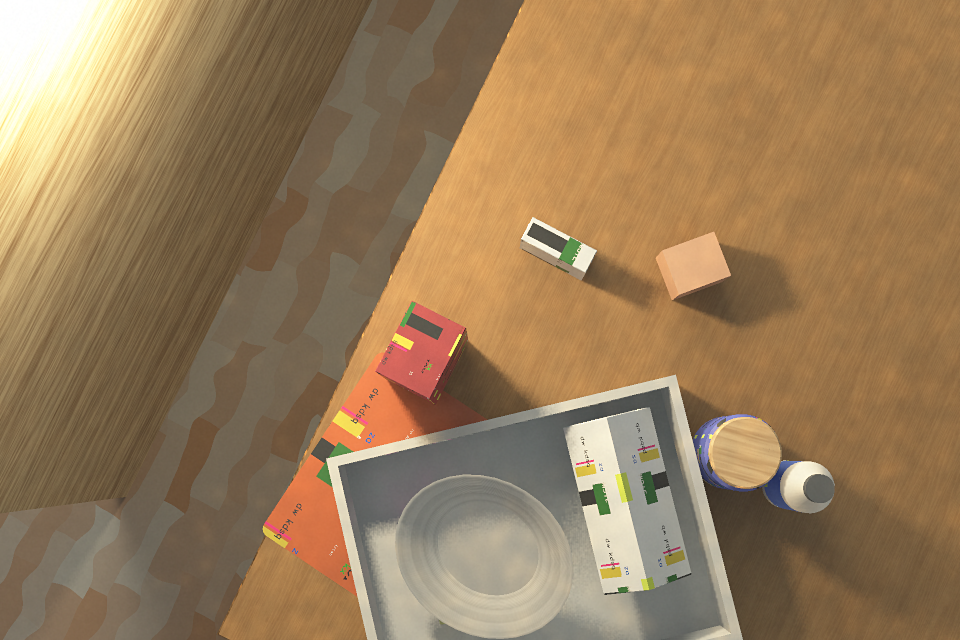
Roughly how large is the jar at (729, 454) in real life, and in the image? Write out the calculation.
Physical size ≈ 9.0 cm
Edges: (698, 460), (780, 446)
Apparent size = √((780 − 698)² + (460 − 446)²) = 83 px
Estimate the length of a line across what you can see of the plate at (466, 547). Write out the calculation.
Physical size ≈ 20.0 cm
Edges: (401, 515), (566, 598)
Apparent size = √((566 − 401)² + (598 − 515)²) = 185 px
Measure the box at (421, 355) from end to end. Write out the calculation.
Physical size ≈ 8.5 cm
Edges: (405, 388), (442, 316)
Apparent size = √((442 − 405)² + (388 − 316)²) = 81 px
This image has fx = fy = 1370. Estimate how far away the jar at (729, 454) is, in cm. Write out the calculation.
Depth = focal length × physical size / apparent size = 1370 × 9.0 / 83 = 148.6 cm
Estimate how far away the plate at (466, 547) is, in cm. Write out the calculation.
Depth = focal length × physical size / apparent size = 1370 × 20.0 / 185 = 148.1 cm
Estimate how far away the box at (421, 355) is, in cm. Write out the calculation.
Depth = focal length × physical size / apparent size = 1370 × 8.5 / 81 = 143.8 cm
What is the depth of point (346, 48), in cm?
238.7
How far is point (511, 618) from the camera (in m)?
1.51
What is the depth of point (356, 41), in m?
2.40
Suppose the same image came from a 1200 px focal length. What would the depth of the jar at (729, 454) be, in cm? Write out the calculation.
Depth = focal length × physical size / apparent size = 1200 × 9.0 / 83 = 130.1 cm
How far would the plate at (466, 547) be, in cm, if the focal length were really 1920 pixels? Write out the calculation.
Depth = focal length × physical size / apparent size = 1920 × 20.0 / 185 = 207.6 cm
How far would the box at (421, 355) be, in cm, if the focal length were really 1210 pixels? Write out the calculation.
Depth = focal length × physical size / apparent size = 1210 × 8.5 / 81 = 127.0 cm
